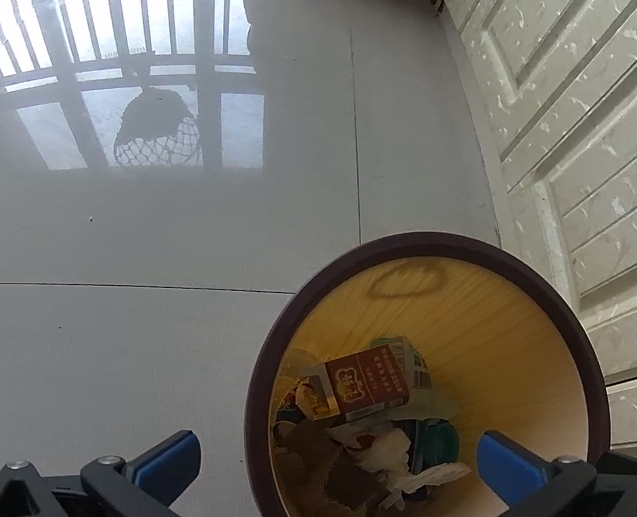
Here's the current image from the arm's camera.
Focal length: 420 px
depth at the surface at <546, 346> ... 28.0cm.
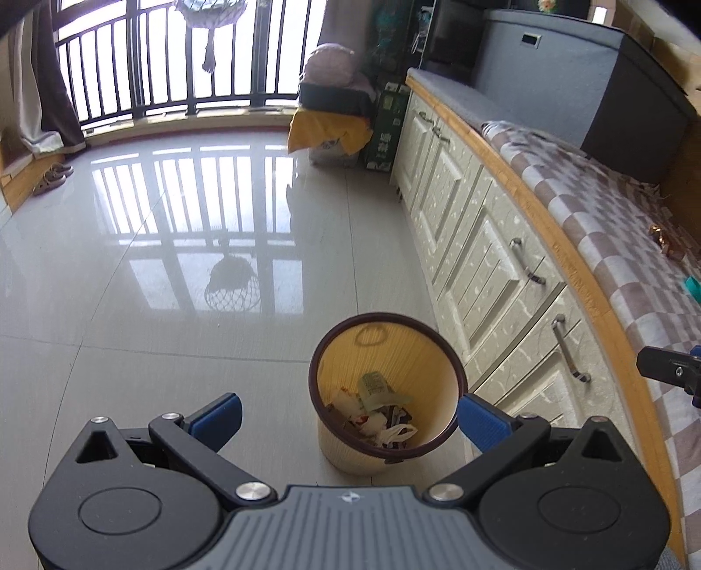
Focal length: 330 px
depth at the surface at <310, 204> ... 120.1cm.
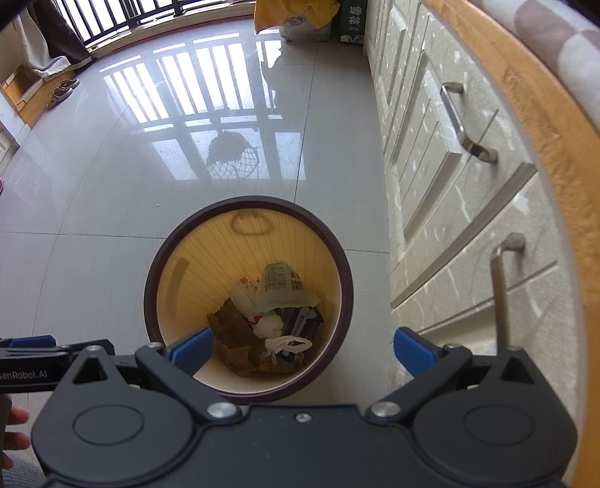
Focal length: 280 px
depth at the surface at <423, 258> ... 32.7cm.
